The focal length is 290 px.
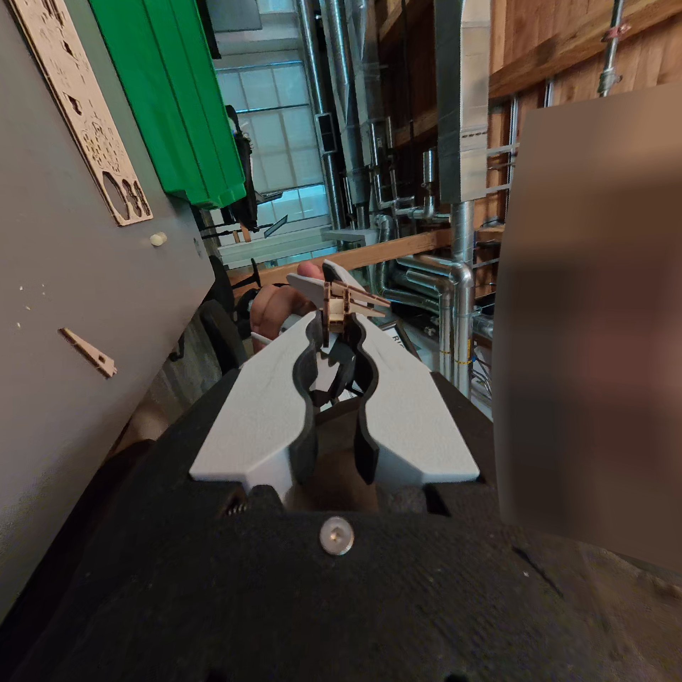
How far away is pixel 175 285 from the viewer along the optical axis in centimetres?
30.2

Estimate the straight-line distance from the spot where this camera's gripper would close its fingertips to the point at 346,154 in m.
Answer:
5.64

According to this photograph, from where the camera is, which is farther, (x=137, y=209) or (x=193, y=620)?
(x=137, y=209)

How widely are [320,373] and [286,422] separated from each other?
133 millimetres

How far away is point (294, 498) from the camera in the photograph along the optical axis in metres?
0.22

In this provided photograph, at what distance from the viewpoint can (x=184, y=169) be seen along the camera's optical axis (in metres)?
0.36

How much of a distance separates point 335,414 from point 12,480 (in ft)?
0.91

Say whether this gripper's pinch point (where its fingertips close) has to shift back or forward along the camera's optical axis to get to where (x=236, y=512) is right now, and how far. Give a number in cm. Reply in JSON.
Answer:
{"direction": "back", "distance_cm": 9.3}

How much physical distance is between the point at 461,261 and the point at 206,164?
8.656 ft

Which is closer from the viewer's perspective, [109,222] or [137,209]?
[109,222]

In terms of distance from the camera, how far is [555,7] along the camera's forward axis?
7.153ft

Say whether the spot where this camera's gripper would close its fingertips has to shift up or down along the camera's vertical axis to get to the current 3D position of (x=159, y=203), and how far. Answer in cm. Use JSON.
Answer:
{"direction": "up", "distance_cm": 14.4}

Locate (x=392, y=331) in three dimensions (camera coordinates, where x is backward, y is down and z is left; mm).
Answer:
(-901, -30, -163)

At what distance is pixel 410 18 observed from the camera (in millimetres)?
3414

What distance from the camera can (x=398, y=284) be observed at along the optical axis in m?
4.19

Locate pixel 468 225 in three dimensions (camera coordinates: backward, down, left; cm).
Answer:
(-264.1, -106.7, -117.5)

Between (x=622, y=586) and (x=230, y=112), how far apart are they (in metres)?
1.81

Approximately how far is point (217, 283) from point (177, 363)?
0.76m

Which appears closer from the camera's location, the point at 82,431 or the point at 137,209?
the point at 82,431

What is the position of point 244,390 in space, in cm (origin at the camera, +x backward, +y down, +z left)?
(-8.6, 1.5, 2.9)

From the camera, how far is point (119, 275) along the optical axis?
191 millimetres

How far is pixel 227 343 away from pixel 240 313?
66mm

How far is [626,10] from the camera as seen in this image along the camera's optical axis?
1559 millimetres

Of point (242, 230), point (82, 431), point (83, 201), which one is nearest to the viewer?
point (82, 431)

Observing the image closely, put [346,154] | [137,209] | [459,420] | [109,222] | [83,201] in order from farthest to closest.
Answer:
1. [346,154]
2. [137,209]
3. [109,222]
4. [83,201]
5. [459,420]

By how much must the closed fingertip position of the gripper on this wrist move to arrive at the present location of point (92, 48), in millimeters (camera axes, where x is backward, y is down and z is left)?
(-113, -257, 230)

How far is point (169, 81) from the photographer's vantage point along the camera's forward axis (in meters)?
0.32
